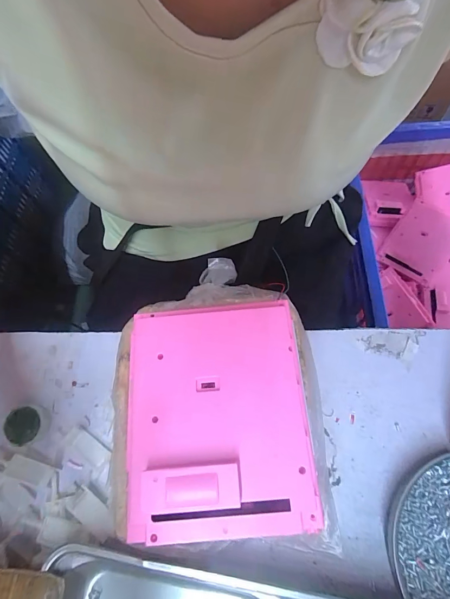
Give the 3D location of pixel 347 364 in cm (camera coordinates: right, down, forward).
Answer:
(11.0, 5.9, 29.6)

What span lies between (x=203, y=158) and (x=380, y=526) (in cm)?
30.0

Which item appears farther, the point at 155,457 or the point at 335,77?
the point at 155,457

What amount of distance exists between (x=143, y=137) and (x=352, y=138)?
14.2cm

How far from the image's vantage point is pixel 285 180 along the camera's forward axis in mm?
238

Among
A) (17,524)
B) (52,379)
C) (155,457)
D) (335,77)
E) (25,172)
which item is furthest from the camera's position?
(25,172)

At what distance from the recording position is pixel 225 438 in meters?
0.223

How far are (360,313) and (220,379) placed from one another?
55.3 cm

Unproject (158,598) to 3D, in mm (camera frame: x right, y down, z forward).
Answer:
(-49, 218, 240)

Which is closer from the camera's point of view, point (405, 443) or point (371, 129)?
point (371, 129)

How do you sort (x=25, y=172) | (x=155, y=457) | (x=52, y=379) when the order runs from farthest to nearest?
(x=25, y=172), (x=52, y=379), (x=155, y=457)

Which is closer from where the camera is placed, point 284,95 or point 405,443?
point 284,95

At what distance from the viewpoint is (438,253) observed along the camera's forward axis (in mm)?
715

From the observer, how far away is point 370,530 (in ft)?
0.814

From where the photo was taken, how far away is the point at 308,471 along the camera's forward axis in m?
0.216

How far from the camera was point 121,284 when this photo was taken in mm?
386

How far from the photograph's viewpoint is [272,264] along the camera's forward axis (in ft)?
1.187

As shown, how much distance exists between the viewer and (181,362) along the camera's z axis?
0.246m

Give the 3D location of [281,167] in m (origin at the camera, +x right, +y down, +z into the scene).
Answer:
(0.040, -0.093, 0.231)

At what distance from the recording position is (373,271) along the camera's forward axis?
60.5cm

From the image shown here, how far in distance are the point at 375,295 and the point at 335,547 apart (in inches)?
17.90

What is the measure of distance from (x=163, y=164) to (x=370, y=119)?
0.465 feet

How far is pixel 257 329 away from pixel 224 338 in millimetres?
27
